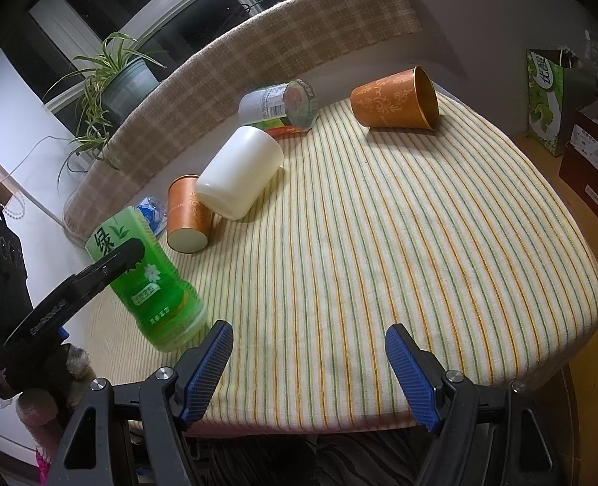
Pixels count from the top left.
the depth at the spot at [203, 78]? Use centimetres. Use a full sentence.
From the lens, the spot at [203, 78] is about 31.5 cm away.
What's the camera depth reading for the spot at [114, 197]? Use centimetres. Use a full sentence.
In camera coordinates, the spot at [114, 197] has a depth of 45.5 cm.
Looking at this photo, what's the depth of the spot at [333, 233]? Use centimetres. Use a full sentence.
The distance between the lens and the spot at [333, 233] is 21.0 cm.
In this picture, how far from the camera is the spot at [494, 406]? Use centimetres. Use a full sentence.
The picture puts the spot at [494, 406] at a depth of 4.8 cm.
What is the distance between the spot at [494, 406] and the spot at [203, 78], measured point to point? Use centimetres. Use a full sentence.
In the real scene, the spot at [494, 406] and the spot at [203, 78] are separated by 46.8 cm, point to point.
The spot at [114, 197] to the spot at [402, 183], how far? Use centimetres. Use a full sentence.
Measured point to point, the spot at [114, 197] and the spot at [402, 183] are 58.1 cm apart.
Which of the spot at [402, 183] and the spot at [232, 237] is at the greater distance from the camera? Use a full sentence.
From the camera's viewpoint, the farther of the spot at [402, 183] and the spot at [232, 237] is the spot at [232, 237].
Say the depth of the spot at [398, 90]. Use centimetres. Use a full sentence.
The distance between the lens and the spot at [398, 90] is 19.3 cm.
